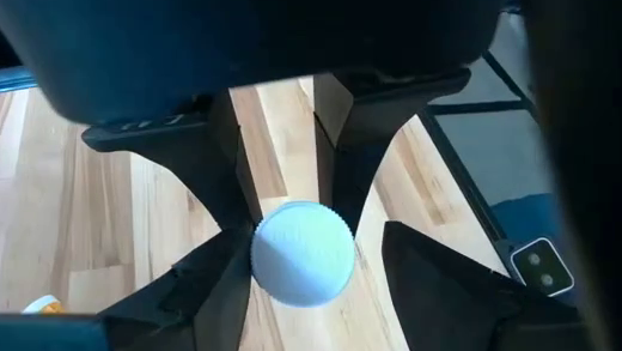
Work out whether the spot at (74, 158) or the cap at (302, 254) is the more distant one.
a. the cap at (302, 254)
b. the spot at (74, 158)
b
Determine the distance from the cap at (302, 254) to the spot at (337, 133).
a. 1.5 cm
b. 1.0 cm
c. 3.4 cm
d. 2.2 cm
c
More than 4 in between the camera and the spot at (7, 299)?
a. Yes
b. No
a
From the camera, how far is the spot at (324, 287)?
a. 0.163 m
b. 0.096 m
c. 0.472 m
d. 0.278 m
b
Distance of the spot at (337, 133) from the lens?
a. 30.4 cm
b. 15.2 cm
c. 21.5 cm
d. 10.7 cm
d
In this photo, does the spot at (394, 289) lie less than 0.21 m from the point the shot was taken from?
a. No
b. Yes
b
